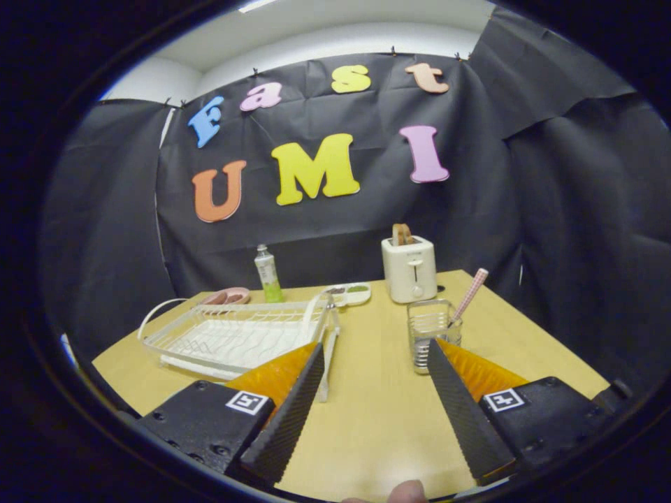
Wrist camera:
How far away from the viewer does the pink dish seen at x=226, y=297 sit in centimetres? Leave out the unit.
79.2

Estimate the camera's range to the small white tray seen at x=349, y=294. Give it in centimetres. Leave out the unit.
66.1

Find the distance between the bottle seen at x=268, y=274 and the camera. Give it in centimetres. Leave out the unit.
67.3

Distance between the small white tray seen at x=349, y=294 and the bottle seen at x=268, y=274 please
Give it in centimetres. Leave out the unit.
25.8

